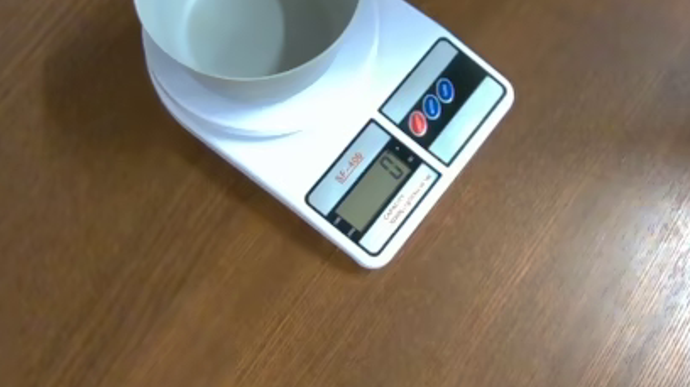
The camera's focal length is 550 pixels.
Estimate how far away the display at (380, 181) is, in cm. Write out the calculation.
Actual size ≈ 5.0 cm
Opposite edges: (348, 222), (399, 159)
Size in the image = √((399 - 348)² + (222 - 159)²) = 81 px
Distance from the camera = focal length · actual size / size in the image = 550 · 5.0 / 81 = 34.0 cm
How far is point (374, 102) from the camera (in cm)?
33.8
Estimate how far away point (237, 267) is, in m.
0.34
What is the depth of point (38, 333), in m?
0.33
